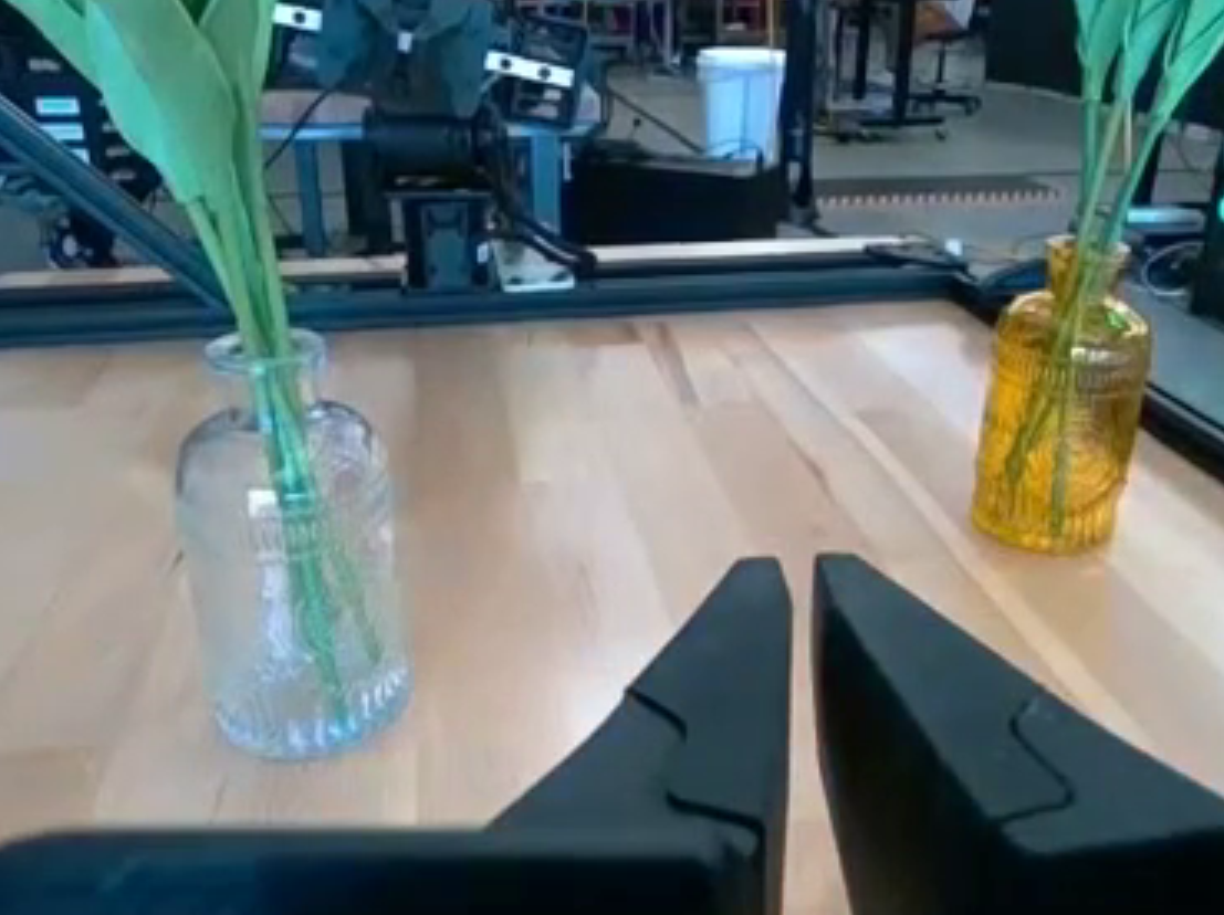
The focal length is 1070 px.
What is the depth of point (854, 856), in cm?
8.9
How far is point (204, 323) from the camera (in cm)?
71.1
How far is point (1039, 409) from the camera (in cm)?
45.0
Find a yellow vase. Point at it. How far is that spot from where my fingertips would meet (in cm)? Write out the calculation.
Where the fingertips would meet: pixel (781, 614), depth ≈ 10.9 cm
Yellow vase: pixel (1066, 379), depth ≈ 44.0 cm
Ahead = object depth − fingertip depth = 44.0 − 10.9 = 33.1 cm
Right of the fingertips ≈ 15.0 cm
Down from the fingertips ≈ -4.0 cm
Distance = √(ahead² + right² + down²) = √(33.1² + 15.0² + (-4.0)²) = 36.6 cm
